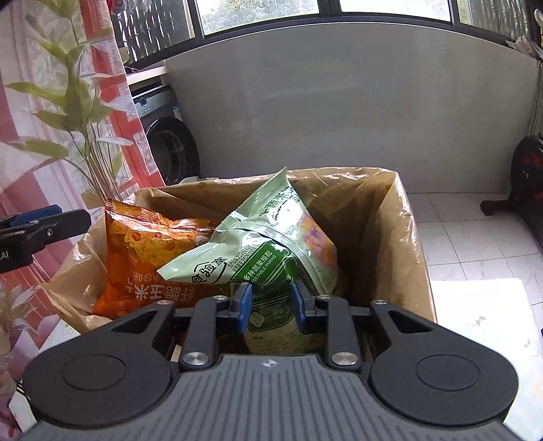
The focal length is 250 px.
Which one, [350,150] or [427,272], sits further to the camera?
[350,150]

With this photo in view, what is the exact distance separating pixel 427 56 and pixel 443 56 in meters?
0.10

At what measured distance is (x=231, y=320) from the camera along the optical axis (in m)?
0.09

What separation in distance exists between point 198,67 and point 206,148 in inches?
19.26

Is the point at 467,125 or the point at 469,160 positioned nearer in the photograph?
the point at 467,125

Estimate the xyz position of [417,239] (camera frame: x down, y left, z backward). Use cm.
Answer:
(0.9, -9.3, -14.1)

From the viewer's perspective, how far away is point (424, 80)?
3.163 feet

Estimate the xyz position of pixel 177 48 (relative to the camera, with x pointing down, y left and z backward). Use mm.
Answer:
(-1039, 547, -1148)

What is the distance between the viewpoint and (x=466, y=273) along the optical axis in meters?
0.86

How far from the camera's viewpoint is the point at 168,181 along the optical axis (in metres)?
1.23

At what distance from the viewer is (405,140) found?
1.20 meters

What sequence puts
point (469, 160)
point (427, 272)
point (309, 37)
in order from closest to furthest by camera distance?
point (427, 272) → point (309, 37) → point (469, 160)

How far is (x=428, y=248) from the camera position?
40.48 inches

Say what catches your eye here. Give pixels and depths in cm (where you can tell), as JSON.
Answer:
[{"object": "lined box", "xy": [412, 244], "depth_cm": 13.9}, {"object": "green snack bag", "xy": [272, 237]}]

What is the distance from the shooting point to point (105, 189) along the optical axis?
0.58 metres

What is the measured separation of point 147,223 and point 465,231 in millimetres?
1394

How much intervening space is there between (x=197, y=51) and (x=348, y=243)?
133.7cm

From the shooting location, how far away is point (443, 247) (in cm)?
100.0
